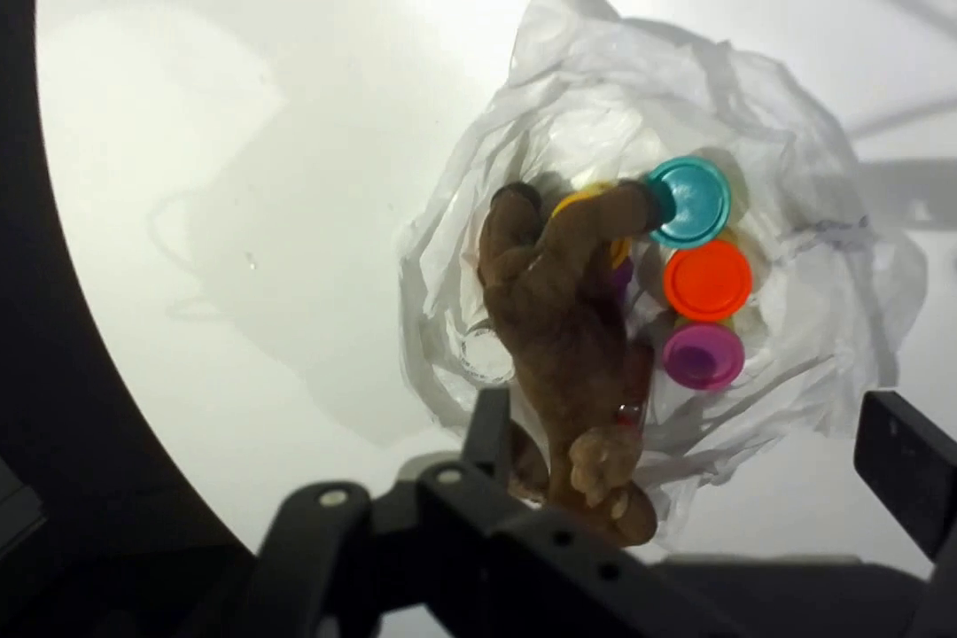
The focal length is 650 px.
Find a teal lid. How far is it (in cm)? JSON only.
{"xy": [688, 184], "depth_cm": 36.9}
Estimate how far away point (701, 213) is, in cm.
37.2
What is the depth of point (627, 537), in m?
0.363
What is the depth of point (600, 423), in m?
0.364
